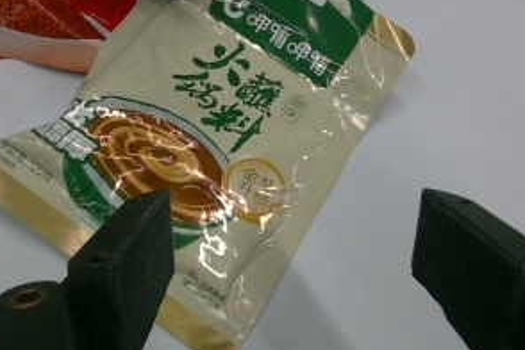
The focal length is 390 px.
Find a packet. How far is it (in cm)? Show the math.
Location: (245, 72)
Opposite edges: (105, 44), (318, 204)
Apparent span = sqrt((318 - 105)**2 + (204 - 44)**2) = 266 px
Real span ~ 12.3 cm
Depth = focal length * real span / apparent span = 390 * 12.3 / 266 = 18.0 cm
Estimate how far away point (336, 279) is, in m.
0.158
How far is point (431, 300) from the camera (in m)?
0.160
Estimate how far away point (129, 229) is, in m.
0.077
